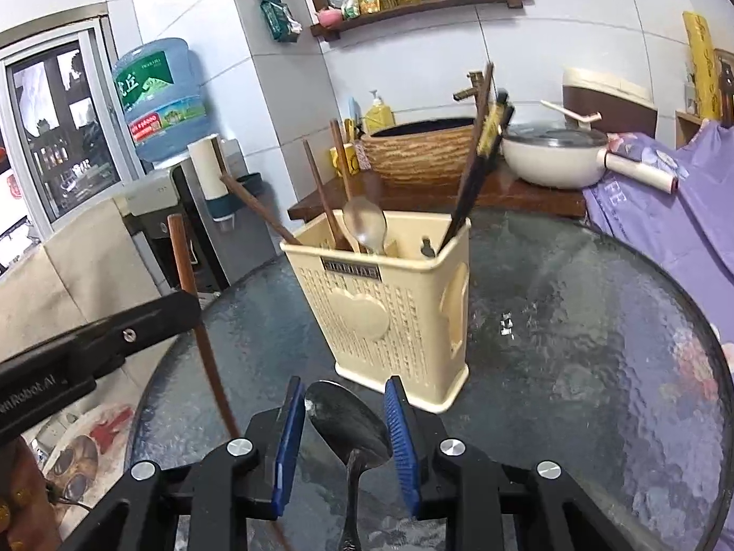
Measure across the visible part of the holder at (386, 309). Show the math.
Real size ≈ 13.8 cm
Edges: (311, 310), (468, 312)
Size in the image = √((468 - 311)² + (312 - 310)²) = 157 px
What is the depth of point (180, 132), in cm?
78.7
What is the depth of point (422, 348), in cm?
23.7
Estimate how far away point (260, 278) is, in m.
0.60
